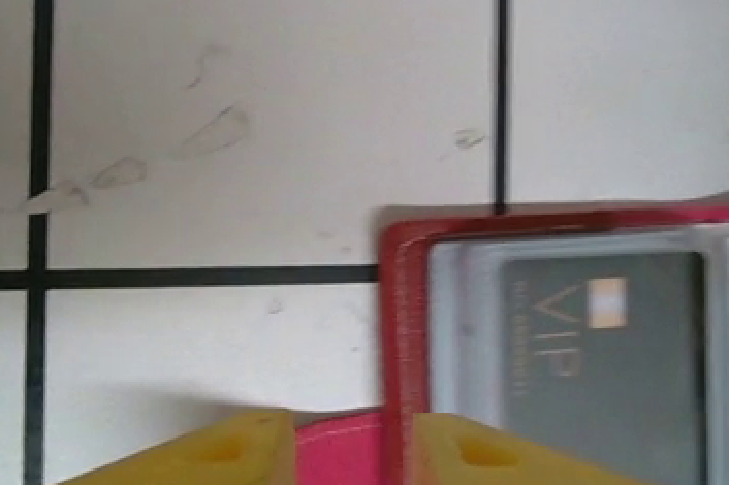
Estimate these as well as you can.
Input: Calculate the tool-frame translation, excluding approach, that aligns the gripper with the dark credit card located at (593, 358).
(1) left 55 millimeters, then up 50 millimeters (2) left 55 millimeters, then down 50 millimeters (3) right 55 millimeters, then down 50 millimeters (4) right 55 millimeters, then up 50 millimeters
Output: 3
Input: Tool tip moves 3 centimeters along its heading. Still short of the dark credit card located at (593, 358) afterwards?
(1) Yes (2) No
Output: 1
